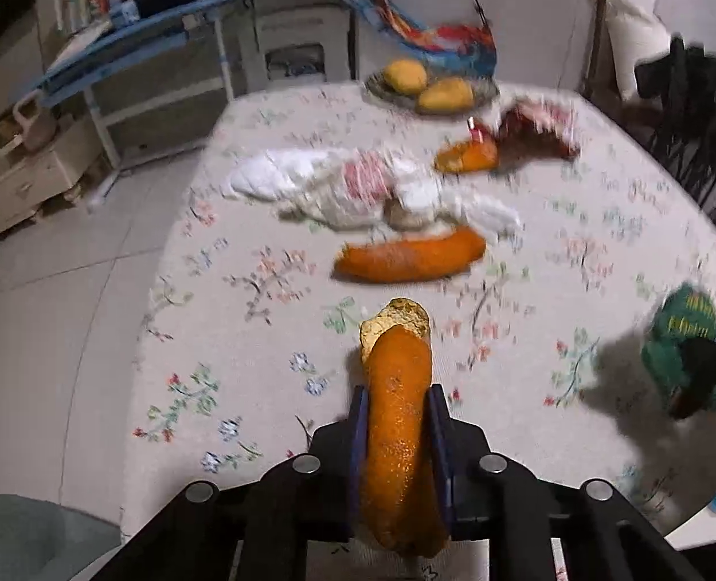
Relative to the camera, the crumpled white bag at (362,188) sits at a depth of 20.8 centimeters.
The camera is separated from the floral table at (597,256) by 20.2 centimeters.
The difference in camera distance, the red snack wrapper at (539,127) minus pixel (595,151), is -7.8 centimeters.
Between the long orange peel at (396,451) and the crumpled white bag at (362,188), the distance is 15.6 centimeters.
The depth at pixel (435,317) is 17.8 centimeters.
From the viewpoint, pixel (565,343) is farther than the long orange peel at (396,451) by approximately 6.5 centimeters.
